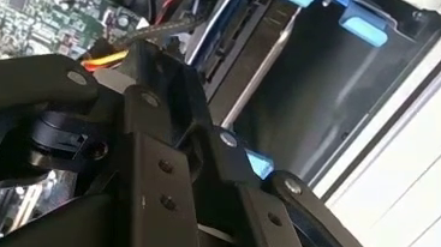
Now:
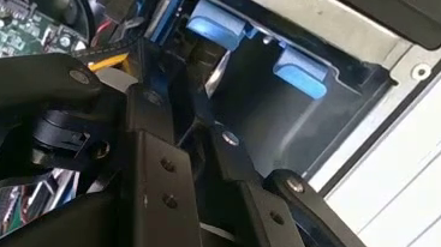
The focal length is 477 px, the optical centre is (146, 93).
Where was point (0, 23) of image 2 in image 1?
[65, 6]
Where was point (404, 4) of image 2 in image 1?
out of view
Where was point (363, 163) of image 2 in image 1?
[403, 131]
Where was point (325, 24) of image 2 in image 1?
out of view
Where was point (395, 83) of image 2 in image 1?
out of view
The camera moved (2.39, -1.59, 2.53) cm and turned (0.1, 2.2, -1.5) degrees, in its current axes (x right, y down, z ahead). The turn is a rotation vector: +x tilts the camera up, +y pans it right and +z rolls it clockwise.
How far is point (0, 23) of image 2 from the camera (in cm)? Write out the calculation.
Match in image 1: (65, 6)
Lens distortion: small
Without the rotation = (65, 6) rotated by (-0.1, -2.2, 1.5) degrees = (48, 4)
Shift in x = 48 - 0 = 48 px
Pixels from centre = 48 - 146 = -98 px
Depth = (focal length * move right - pixels from centre * move ahead) / shift = (477 * 2.39 - (-98) * 2.53) / 48 = (1140.03 - (-247.94)) / 48 = 1387.97 / 48 = 28.9 cm
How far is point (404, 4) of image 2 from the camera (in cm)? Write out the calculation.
Match in image 1: out of view, so can't triangulate
Depth by eye ~ 12.3 cm
